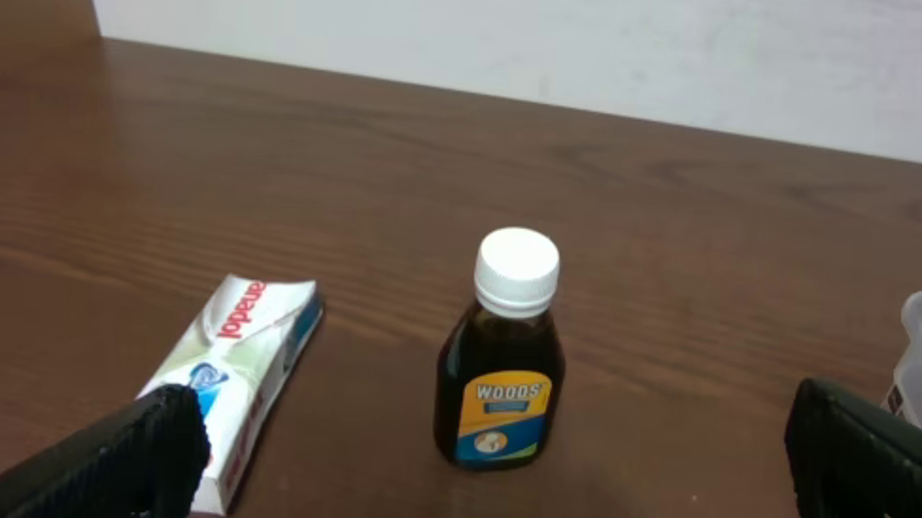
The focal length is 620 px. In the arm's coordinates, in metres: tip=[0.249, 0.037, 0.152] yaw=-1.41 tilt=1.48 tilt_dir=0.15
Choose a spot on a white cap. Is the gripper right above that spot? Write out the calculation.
White cap: at (518, 252)
Where the gripper would land: below the image
Gap right in the image ≈ 0.020 m
Gap up in the image ≈ 0.114 m
Image right, in the arm's axes = (cos(yaw), sin(yaw)) = (cos(-1.41), sin(-1.41)) = (0.160, -0.987)
Image up, in the arm's axes = (-sin(yaw), cos(yaw)) = (0.987, 0.160)
Move = gap right × image right + gap up × image up = 0.020 × (0.160, -0.987) + 0.114 × (0.987, 0.160) = (0.116, -0.001) m
New position = tip + move = (0.249, 0.037) + (0.116, -0.001) = (0.365, 0.036) m
Length of the move = √(0.116² + (-0.001)²) = 0.116 m
Lined up (within 0.02 m)? 0.116 ≥ 0.02, so no
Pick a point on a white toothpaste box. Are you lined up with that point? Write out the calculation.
White toothpaste box: at (237, 352)
Where the gripper would land: below the image
Gap right in the image ≈ -0.095 m
Gap up in the image ≈ 0.133 m
Image right, in the arm's axes = (cos(yaw), sin(yaw)) = (cos(-1.41), sin(-1.41)) = (0.160, -0.987)
Image up, in the arm's axes = (-sin(yaw), cos(yaw)) = (0.987, 0.160)
Move = gap right × image right + gap up × image up = -0.095 × (0.160, -0.987) + 0.133 × (0.987, 0.160) = (0.116, 0.115) m
New position = tip + move = (0.249, 0.037) + (0.116, 0.115) = (0.365, 0.152) m
Length of the move = √(0.116² + 0.115²) = 0.163 m
Lined up (within 0.02 m)? 0.163 ≥ 0.02, so no
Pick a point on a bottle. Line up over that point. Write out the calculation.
Bottle: at (501, 365)
Where the gripper would land: below the image
Gap right in the image ≈ 0.018 m
Gap up in the image ≈ 0.100 m
Image right, in the arm's axes = (cos(yaw), sin(yaw)) = (cos(-1.41), sin(-1.41)) = (0.160, -0.987)
Image up, in the arm's axes = (-sin(yaw), cos(yaw)) = (0.987, 0.160)
Move = gap right × image right + gap up × image up = 0.018 × (0.160, -0.987) + 0.100 × (0.987, 0.160) = (0.102, -0.002) m
New position = tip + move = (0.249, 0.037) + (0.102, -0.002) = (0.351, 0.035) m
Length of the move = √(0.102² + (-0.002)²) = 0.102 m
Already lined up (within 0.02 m)? 0.102 ≥ 0.02, so no
